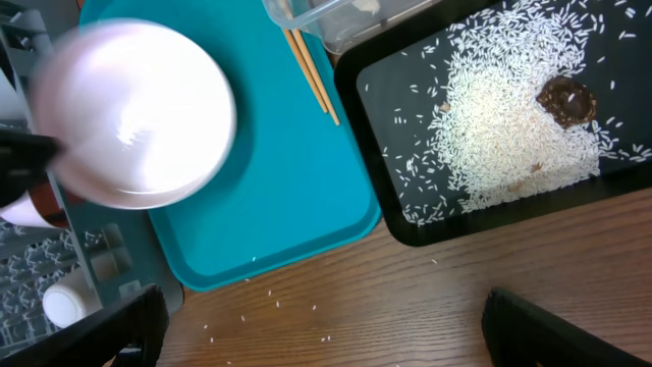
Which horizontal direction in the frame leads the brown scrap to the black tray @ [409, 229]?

left

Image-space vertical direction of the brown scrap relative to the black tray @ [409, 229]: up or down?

up

